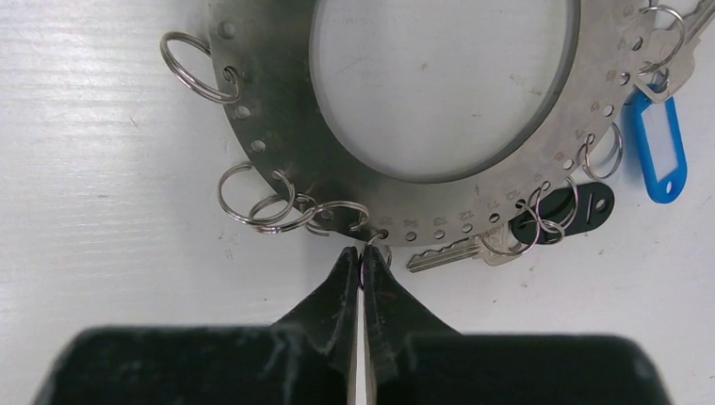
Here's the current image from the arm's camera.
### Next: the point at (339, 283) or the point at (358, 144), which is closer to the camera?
The point at (339, 283)

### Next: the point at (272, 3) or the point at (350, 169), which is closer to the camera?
The point at (272, 3)

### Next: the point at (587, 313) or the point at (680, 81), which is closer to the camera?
The point at (680, 81)

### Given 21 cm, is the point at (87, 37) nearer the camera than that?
Yes

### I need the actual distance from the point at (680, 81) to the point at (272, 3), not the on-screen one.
~15.0 cm

